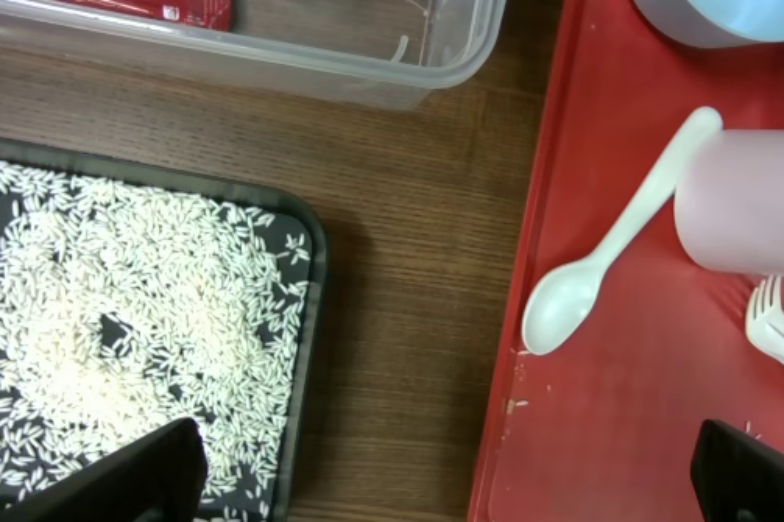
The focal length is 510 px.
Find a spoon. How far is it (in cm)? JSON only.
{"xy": [565, 295], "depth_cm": 26.1}
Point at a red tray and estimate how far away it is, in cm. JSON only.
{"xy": [658, 368], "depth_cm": 28.3}
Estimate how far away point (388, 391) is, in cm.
25.9
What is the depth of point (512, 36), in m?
0.254
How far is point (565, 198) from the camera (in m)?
0.264
